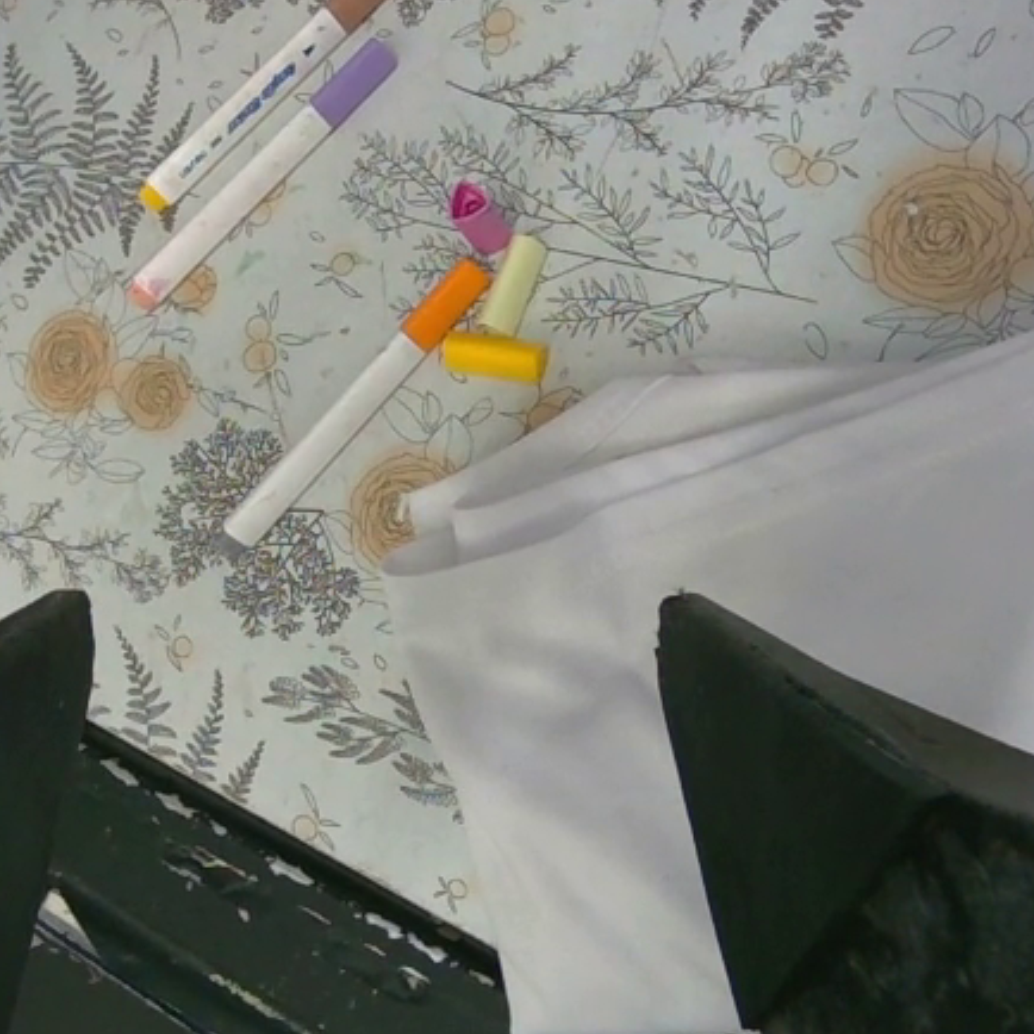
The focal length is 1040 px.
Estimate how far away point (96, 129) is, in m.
0.392
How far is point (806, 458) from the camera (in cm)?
26.1
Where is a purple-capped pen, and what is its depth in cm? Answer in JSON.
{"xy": [372, 63], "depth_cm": 34.3}
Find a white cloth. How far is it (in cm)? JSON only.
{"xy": [1032, 527], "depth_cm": 23.4}
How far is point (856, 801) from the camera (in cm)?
8.7
